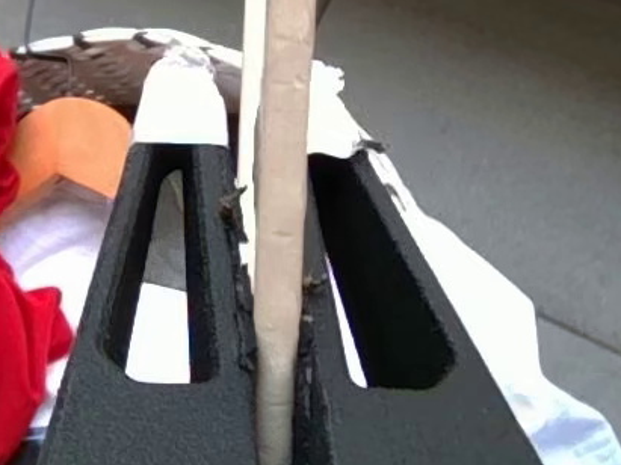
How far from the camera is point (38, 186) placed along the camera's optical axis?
48.6 centimetres

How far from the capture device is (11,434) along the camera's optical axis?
1.423ft

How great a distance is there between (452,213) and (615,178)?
4.65 inches

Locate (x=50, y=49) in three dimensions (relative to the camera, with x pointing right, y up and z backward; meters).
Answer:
(-0.139, 0.098, -0.504)

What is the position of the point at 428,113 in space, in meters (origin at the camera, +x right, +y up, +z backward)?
(0.090, 0.095, -0.795)

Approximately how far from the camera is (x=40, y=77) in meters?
0.523

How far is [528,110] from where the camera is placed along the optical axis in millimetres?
773

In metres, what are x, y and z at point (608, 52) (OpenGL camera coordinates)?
(0.217, 0.136, -0.759)

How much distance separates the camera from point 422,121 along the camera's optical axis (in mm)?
796

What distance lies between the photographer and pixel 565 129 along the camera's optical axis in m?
0.763

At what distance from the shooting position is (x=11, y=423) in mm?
433

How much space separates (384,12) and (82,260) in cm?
41.2

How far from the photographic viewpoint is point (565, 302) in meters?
0.748

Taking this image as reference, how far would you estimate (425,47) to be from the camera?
801 millimetres
